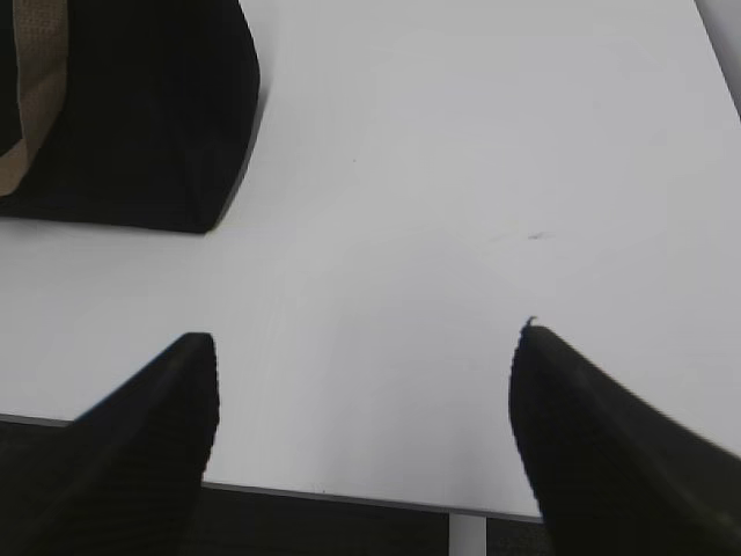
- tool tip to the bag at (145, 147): 28 cm
